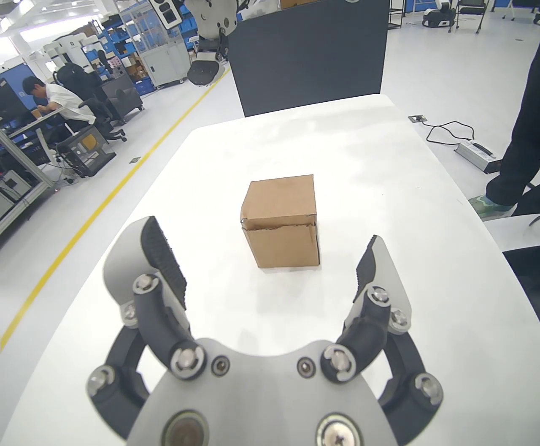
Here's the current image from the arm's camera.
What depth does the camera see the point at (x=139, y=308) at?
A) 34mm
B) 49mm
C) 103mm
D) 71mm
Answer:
D) 71mm
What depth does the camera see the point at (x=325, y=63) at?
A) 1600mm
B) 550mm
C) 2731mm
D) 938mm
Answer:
D) 938mm
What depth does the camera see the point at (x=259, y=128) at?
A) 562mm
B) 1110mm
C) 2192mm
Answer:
A) 562mm
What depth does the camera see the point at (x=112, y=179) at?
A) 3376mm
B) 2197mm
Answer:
B) 2197mm
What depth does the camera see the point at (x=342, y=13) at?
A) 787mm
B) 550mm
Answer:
A) 787mm
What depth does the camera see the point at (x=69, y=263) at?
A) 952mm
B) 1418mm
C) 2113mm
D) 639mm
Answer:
B) 1418mm
